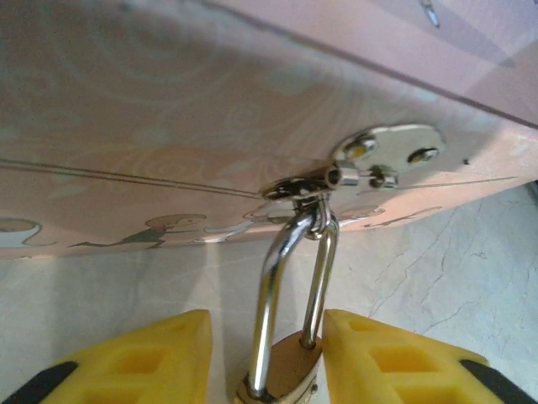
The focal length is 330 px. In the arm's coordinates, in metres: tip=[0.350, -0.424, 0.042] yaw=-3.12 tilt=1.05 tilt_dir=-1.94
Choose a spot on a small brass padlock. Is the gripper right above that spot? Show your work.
Small brass padlock: at (282, 374)
Spot straight below the gripper: (235, 334)
Gap right in the picture ≈ 0.003 m
Gap up in the picture ≈ -0.012 m
Picture right, in the arm's axes = (cos(yaw), sin(yaw)) = (cos(-3.12), sin(-3.12)) = (-1.000, -0.022)
Picture up, in the arm's axes = (-sin(yaw), cos(yaw)) = (0.022, -1.000)
Move = gap right · picture right + gap up · picture up = 0.003 · (-1.000, -0.022) + (-0.012) · (0.022, -1.000) = (-0.003, 0.012) m
Target = tip + move = (0.350, -0.424) + (-0.003, 0.012) = (0.347, -0.412) m
Length of the move = √((-0.003)² + 0.012²) = 0.012 m
Lined up (within 0.02 m)? 0.012 < 0.02, so yes
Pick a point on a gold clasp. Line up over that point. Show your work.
Gold clasp: at (382, 160)
Spot straight below the gripper: (235, 334)
Gap right in the picture ≈ -0.007 m (as if seen from straight overhead; perspective puts the point's pixel right of the landing spot)
Gap up in the picture ≈ 0.024 m
Picture right, in the arm's axes = (cos(yaw), sin(yaw)) = (cos(-3.12), sin(-3.12)) = (-1.000, -0.022)
Picture up, in the arm's axes = (-sin(yaw), cos(yaw)) = (0.022, -1.000)
Move = gap right · picture right + gap up · picture up = -0.007 · (-1.000, -0.022) + 0.024 · (0.022, -1.000) = (0.008, -0.024) m
Target = tip + move = (0.350, -0.424) + (0.008, -0.024) = (0.358, -0.448) m
Length of the move = √(0.008² + (-0.024)²) = 0.025 m
Already lined up (within 0.02 m)? 0.025 ≥ 0.02, so no
